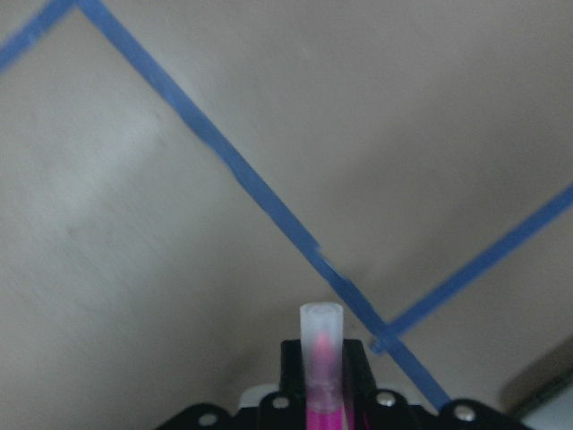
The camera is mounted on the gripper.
depth to the point at (x=234, y=326) (inches) ... 8.7
depth reading for the point at (x=22, y=373) (inches) ... 8.7
line length the point at (x=24, y=246) to the point at (x=43, y=279) (inches) ... 0.7
depth reading for the point at (x=24, y=246) (inches) ... 8.4
the point at (x=43, y=279) depth (inches) ... 8.5
lens-to-point at (x=473, y=65) distance (inches) ... 8.0
the point at (x=234, y=326) distance from the point at (x=265, y=220) (inches) ... 2.3
distance from the point at (x=473, y=65) to the point at (x=451, y=51) (inches) ... 0.5
